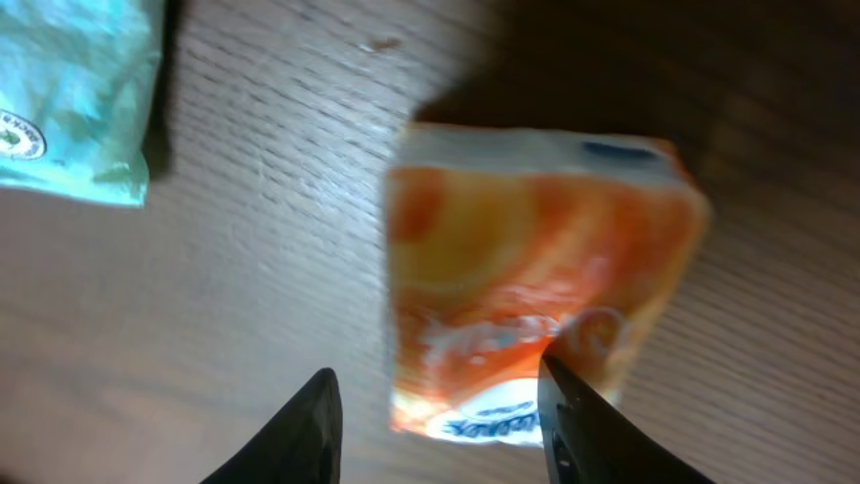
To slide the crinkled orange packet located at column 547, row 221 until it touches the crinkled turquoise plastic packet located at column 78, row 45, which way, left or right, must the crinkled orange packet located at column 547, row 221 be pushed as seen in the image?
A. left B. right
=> A
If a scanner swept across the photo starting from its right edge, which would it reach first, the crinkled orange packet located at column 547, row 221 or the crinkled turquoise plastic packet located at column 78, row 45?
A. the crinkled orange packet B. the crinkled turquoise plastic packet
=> A
